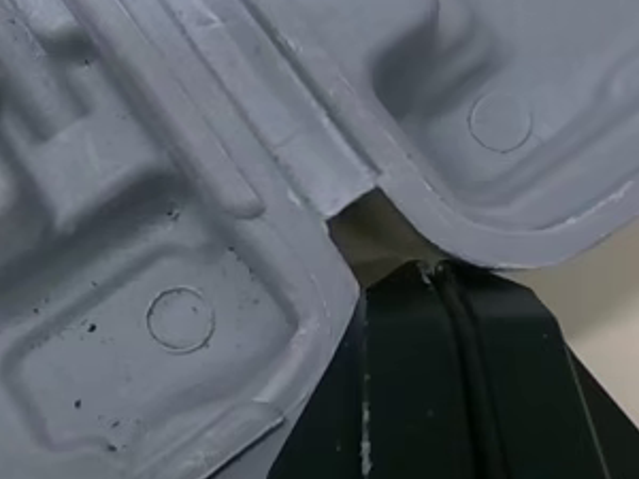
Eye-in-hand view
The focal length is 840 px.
How far from the camera would you say the point at x=54, y=362 is? Reply in plain English.
Roughly 4.1 in from the viewpoint.
Range to the point at x=620, y=294? Reply in plain English.
I'd estimate 4.2 in.
Say whether the point at x=584, y=199 is located less than 1 in from the camera that shot this. Yes or no?
no
camera to the point at x=437, y=1 distance pls
Reply in plain English.
3.9 in from the camera.
Say the depth of the point at x=448, y=77. Reply in plain English.
Its depth is about 4.0 in.
